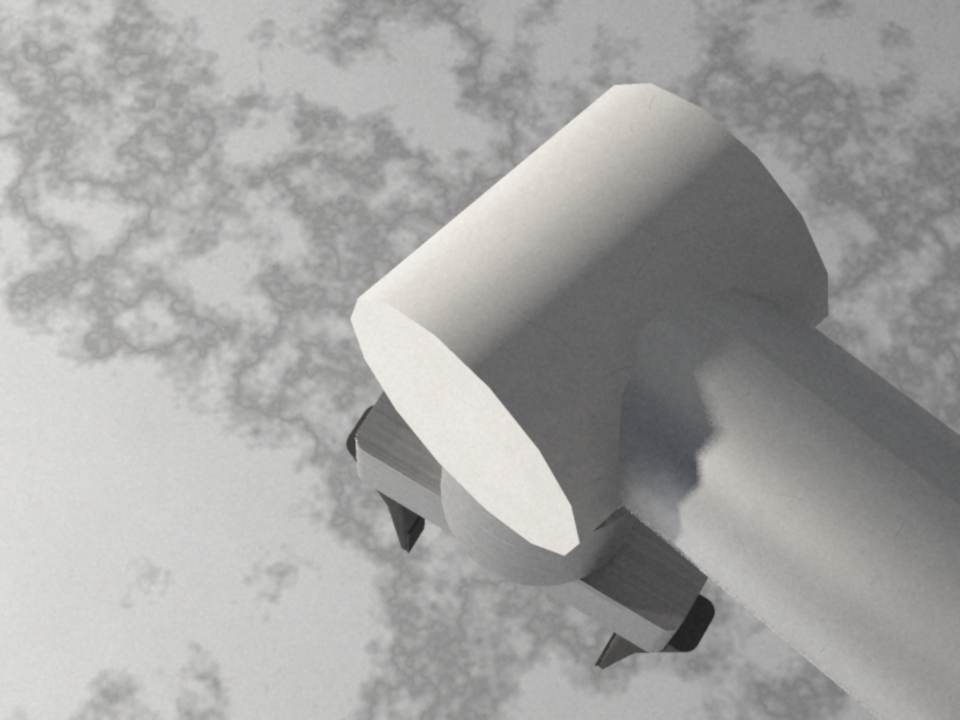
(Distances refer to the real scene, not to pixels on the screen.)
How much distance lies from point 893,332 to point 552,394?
1.907 feet

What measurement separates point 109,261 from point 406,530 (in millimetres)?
359

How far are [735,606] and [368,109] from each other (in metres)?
0.284

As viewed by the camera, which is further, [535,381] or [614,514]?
[614,514]

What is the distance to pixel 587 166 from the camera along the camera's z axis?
1.169 feet

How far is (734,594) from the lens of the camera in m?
0.345

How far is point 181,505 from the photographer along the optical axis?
2.828 ft

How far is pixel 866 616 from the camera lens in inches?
12.70

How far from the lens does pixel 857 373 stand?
34.3 centimetres

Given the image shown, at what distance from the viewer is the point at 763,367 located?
1.110 feet

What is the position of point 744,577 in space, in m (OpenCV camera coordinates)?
(0.043, 0.036, 0.338)

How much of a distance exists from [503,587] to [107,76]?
1.005ft

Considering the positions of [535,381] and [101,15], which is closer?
[535,381]

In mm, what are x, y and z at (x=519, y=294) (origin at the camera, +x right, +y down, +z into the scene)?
(7, -11, 343)

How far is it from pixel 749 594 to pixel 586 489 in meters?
0.032

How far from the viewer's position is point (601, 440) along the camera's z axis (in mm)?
344

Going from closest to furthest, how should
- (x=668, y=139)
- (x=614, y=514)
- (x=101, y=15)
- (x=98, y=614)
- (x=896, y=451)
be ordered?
(x=896, y=451) → (x=668, y=139) → (x=614, y=514) → (x=98, y=614) → (x=101, y=15)

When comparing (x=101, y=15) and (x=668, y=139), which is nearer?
(x=668, y=139)

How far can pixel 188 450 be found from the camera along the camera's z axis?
2.862 feet

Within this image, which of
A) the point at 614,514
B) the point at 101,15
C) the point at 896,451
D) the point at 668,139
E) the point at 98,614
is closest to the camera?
the point at 896,451

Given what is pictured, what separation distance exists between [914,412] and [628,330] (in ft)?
0.160

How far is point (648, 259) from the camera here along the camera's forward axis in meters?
0.346

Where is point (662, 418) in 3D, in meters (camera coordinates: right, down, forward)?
(0.030, 0.010, 0.340)
